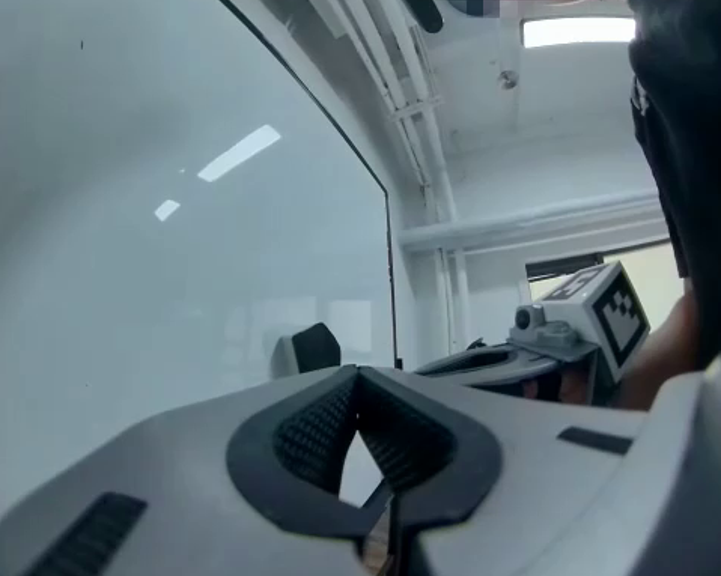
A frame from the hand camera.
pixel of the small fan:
not in frame
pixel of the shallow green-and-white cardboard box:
not in this picture
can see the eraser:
yes
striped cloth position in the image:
no striped cloth in view
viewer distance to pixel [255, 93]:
9.8 inches
